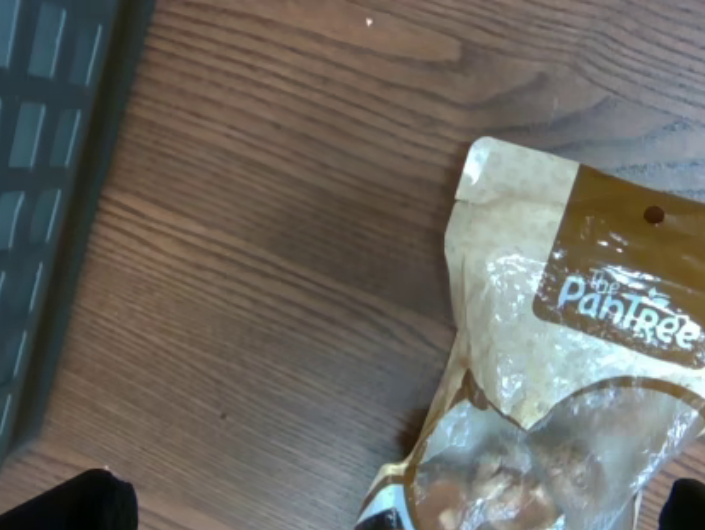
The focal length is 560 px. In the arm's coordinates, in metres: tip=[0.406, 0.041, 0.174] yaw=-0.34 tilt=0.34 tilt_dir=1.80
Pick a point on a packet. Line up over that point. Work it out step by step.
Packet: at (637, 299)
Spot straight below the gripper: (455, 320)
Offset right in the image ~ 0.071 m
Offset up in the image ~ 0.018 m
Image right, in the arm's axes = (cos(yaw), sin(yaw)) = (cos(-0.34), sin(-0.34)) = (0.943, -0.333)
Image up, in the arm's axes = (-sin(yaw), cos(yaw)) = (0.333, 0.943)
Move = offset right * image right + offset up * image up = 0.071 * (0.943, -0.333) + 0.018 * (0.333, 0.943) = (0.073, -0.007) m
Target = tip + move = (0.406, 0.041) + (0.073, -0.007) = (0.479, 0.034) m
Distance to move = sqrt(0.073**2 + (-0.007)**2) = 0.073 m
Lined up to begin with (within 0.02 m)? 0.073 >= 0.02, so no
